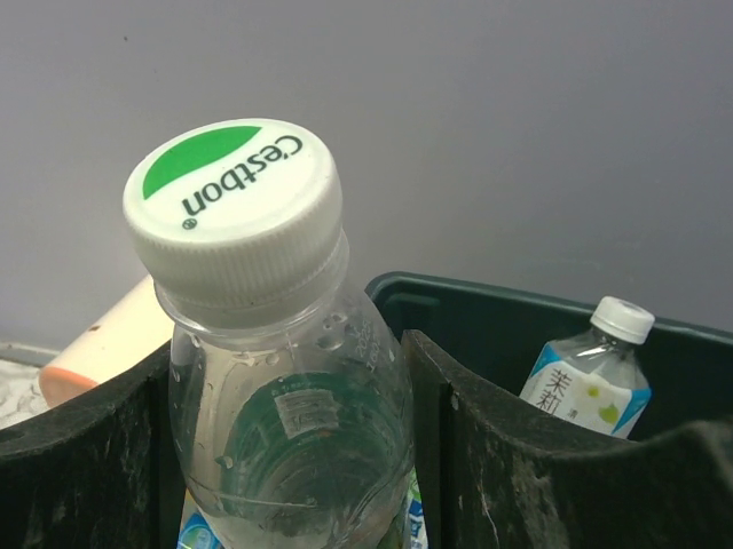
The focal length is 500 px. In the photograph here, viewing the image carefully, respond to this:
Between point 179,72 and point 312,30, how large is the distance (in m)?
0.124

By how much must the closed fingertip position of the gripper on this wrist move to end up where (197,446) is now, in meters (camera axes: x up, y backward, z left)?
(-0.014, 0.055, 0.013)

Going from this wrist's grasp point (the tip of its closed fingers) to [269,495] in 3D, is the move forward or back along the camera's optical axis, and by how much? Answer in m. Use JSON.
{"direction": "back", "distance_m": 0.057}

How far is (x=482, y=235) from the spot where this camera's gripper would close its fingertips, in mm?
320

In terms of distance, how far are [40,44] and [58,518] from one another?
48.3cm

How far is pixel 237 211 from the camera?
6.4cm

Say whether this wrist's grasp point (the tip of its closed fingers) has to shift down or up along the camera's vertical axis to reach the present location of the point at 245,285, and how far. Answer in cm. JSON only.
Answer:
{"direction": "up", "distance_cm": 1.8}

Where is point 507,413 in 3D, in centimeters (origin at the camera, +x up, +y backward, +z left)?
(-2.3, -8.5, -2.4)

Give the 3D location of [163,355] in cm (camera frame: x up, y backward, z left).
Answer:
(-2.0, -11.6, 4.9)

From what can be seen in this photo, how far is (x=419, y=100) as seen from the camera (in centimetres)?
37.2

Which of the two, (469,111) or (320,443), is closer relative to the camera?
(320,443)

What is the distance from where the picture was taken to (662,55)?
1.056 feet

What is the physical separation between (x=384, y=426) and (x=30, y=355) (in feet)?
2.967

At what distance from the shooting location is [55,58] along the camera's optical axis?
0.414m

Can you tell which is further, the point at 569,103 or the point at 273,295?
the point at 569,103

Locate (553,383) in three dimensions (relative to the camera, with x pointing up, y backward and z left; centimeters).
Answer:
(-6.3, -29.6, -10.7)

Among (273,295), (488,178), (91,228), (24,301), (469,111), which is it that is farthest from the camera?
(24,301)

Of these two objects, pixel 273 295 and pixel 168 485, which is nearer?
pixel 273 295

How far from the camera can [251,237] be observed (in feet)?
0.205

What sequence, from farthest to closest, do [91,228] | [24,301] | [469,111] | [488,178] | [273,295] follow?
[24,301] > [91,228] > [488,178] > [469,111] > [273,295]

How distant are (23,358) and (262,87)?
699 millimetres

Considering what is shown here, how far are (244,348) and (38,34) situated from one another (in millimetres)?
470

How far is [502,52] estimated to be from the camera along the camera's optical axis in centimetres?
33.8

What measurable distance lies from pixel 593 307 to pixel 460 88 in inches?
6.89

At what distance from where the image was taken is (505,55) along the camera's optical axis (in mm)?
339

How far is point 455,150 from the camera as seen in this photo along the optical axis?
394 mm

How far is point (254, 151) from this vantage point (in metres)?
0.072
